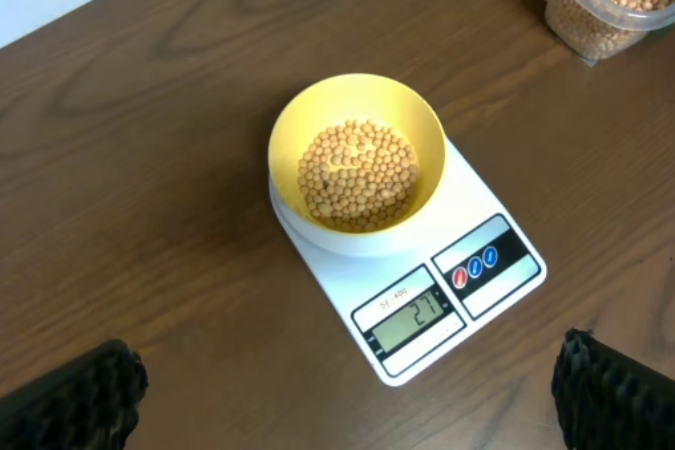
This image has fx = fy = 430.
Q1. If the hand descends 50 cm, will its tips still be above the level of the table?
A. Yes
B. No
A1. B

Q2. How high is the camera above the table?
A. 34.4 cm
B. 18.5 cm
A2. A

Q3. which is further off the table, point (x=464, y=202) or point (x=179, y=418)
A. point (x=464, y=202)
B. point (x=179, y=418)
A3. A

